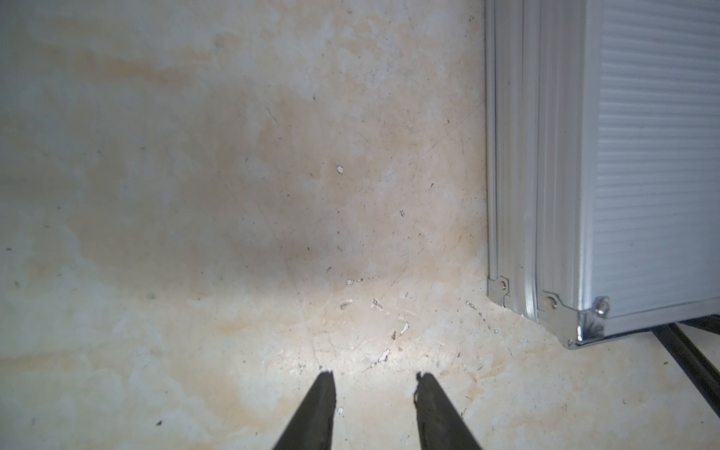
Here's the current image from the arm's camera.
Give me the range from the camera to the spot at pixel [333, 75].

about 5.5 in

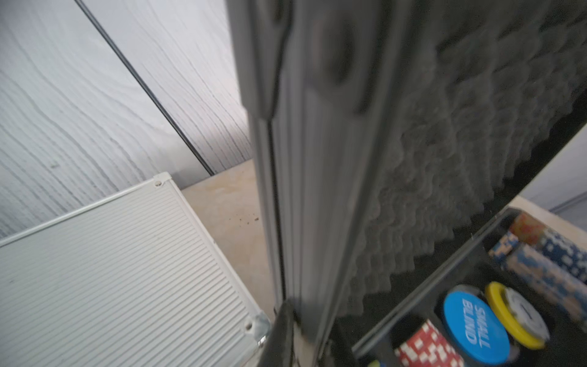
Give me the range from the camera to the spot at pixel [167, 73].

about 10.4 in

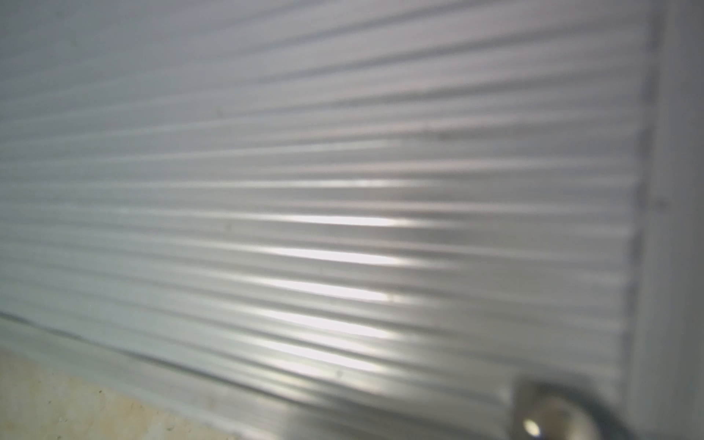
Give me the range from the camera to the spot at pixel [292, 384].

about 3.6 in

